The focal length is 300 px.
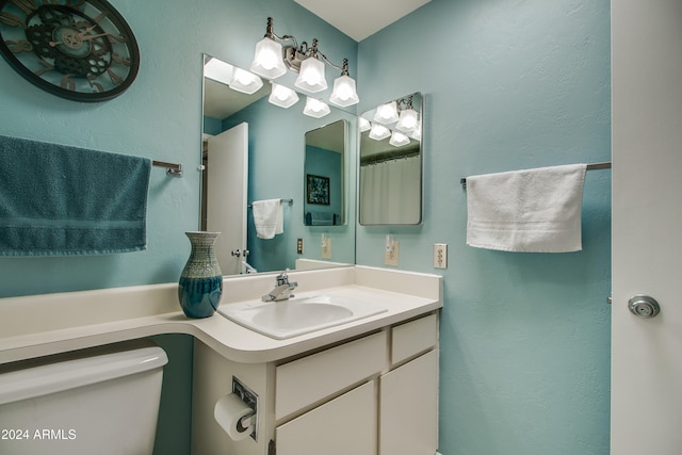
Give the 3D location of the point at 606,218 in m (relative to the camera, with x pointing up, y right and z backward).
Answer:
(0.03, 0.94, -1.05)

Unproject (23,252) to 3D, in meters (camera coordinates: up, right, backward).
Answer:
(-0.07, -0.91, -0.85)

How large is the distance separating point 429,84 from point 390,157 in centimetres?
42

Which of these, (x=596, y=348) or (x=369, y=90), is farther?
(x=369, y=90)

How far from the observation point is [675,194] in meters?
0.82

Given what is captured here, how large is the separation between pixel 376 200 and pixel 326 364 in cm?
105

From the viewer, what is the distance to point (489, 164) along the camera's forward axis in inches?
52.9

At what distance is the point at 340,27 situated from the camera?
1.79 meters

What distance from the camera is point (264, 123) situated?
1.48m

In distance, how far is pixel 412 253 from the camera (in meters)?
1.61

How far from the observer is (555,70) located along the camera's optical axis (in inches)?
46.2

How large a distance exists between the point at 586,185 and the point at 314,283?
1.25 m

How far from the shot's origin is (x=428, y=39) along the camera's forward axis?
1.58m

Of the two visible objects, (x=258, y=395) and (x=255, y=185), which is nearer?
(x=258, y=395)

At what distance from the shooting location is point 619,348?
89cm

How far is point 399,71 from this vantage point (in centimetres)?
170

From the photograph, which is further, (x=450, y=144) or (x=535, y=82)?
(x=450, y=144)

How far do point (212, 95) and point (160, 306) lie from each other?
0.89 meters

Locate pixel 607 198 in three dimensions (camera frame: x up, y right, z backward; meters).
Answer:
(0.10, 0.94, -1.05)

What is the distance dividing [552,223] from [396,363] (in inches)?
31.9

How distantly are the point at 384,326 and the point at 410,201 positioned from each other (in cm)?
73

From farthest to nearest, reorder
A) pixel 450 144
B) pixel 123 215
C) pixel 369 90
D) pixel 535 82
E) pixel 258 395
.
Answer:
pixel 369 90 → pixel 450 144 → pixel 535 82 → pixel 123 215 → pixel 258 395

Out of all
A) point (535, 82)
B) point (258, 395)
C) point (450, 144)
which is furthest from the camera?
point (450, 144)
